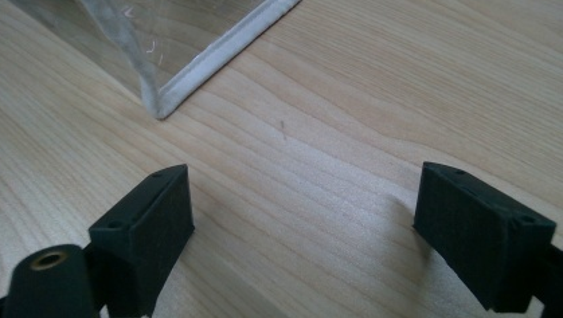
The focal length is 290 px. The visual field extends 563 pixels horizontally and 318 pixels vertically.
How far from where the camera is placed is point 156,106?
0.12m

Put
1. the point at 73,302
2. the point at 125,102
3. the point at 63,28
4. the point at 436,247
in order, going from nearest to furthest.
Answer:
the point at 73,302, the point at 436,247, the point at 125,102, the point at 63,28

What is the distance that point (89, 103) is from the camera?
0.428ft

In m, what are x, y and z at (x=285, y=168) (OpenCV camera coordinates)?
(0.002, 0.004, 0.117)

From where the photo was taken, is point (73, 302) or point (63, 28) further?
point (63, 28)

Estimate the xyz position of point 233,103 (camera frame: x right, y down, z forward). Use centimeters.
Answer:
(-2.2, -2.5, 13.1)

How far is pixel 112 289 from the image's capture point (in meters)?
0.06

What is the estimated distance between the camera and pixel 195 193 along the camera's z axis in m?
0.11

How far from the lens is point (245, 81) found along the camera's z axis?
137mm

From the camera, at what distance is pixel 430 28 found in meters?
0.15

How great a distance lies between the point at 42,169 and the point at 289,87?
4.25 inches

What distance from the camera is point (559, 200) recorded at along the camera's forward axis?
0.363 ft

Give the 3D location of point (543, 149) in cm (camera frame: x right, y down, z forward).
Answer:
(10.9, -0.4, 12.1)

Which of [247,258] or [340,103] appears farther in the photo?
[340,103]

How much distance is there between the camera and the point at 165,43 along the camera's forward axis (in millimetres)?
148

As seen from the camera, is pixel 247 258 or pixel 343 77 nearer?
pixel 247 258

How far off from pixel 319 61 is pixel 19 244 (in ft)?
0.47

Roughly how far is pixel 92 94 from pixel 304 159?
0.334ft

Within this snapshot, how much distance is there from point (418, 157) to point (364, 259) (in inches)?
1.90

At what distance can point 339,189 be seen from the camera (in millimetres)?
113

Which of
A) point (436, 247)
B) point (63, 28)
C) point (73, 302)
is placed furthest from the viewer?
point (63, 28)

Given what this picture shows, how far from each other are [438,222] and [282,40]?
0.11m

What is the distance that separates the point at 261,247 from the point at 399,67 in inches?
4.22
